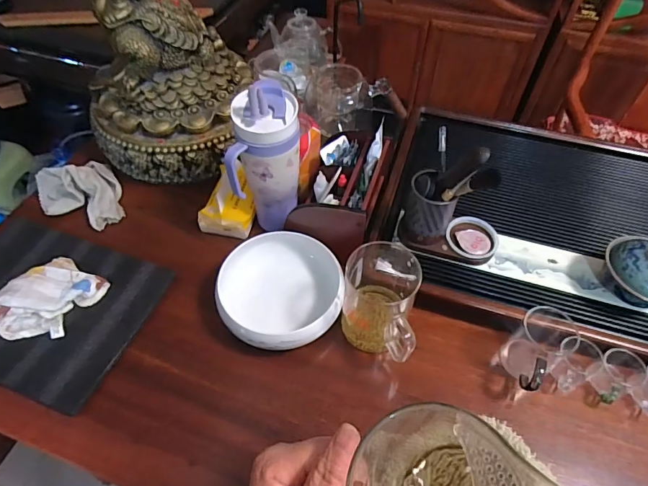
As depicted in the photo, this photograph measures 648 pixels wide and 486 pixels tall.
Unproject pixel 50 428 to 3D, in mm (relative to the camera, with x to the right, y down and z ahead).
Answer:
(-365, 248, 551)

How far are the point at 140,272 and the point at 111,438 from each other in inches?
10.20

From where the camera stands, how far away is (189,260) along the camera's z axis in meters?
0.719

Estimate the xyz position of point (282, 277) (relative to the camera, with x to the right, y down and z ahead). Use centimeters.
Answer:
(-6.7, 5.5, 66.5)

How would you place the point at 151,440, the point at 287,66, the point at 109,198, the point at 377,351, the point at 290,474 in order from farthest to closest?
the point at 287,66
the point at 109,198
the point at 377,351
the point at 151,440
the point at 290,474

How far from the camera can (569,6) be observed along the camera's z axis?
5.608ft

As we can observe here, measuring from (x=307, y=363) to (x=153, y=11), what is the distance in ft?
2.129

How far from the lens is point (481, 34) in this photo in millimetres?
1885

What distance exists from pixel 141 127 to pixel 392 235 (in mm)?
516

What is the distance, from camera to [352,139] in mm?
739

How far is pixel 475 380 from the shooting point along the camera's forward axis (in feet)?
1.957

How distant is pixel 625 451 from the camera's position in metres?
0.551

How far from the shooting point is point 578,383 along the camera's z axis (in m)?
0.599

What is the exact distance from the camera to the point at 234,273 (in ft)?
2.082

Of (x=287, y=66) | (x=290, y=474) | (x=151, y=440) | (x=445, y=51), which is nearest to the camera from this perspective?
(x=290, y=474)

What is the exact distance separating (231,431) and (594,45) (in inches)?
59.21

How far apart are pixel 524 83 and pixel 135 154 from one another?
1.847m

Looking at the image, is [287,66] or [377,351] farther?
[287,66]

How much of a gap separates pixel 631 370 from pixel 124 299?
0.796m

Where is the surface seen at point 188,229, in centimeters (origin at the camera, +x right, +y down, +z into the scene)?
(-25.5, -2.5, 77.3)

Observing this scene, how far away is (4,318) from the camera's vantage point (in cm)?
61.7

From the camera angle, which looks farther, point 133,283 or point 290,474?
point 133,283

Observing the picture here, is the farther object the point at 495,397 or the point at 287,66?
the point at 287,66
